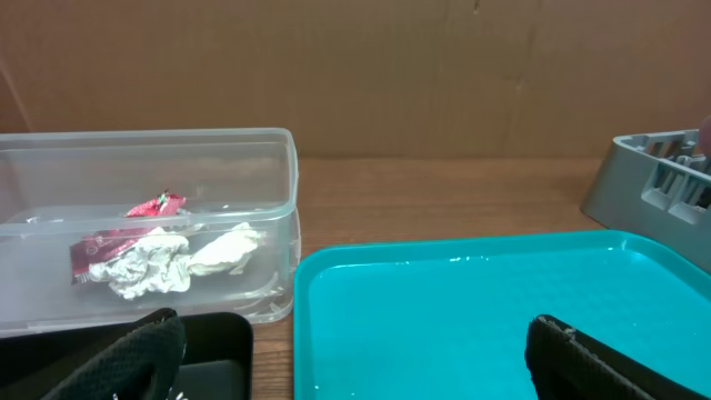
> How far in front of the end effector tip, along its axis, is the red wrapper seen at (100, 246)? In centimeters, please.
Approximately 15.4 centimeters
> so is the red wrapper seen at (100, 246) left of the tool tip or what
Yes
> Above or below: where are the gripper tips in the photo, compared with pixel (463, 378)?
Above
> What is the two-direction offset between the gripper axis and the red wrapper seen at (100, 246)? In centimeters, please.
19.1 centimeters to the left; 7.5 centimeters down
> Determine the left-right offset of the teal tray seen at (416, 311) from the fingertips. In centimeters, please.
5.3 centimeters to the right
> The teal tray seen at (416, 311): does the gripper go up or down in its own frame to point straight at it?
Down
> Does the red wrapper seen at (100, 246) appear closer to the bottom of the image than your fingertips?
No
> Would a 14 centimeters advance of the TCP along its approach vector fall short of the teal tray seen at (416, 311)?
Yes
